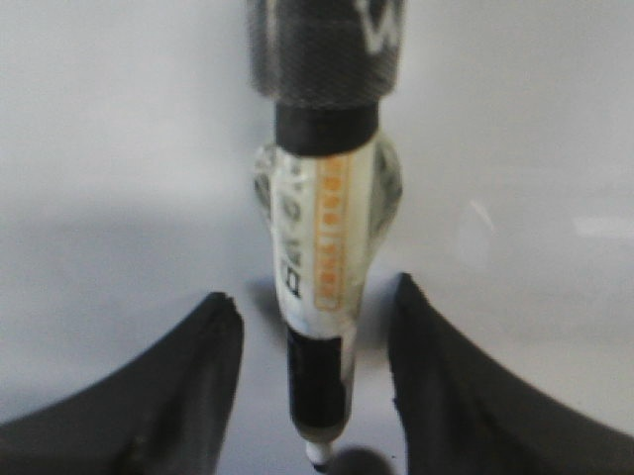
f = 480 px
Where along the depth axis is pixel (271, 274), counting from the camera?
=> 12.3 cm.
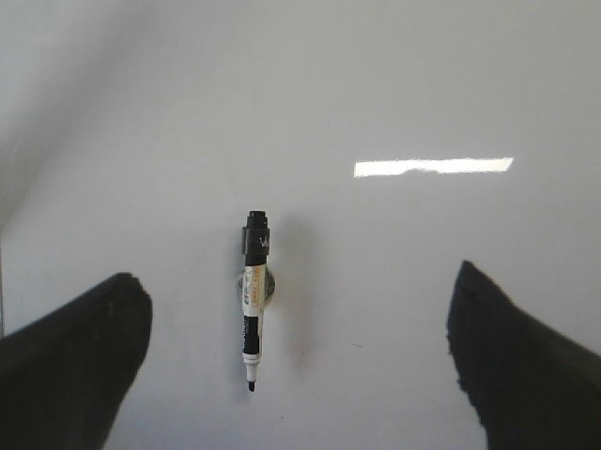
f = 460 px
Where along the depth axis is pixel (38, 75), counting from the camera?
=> 39.2 cm.
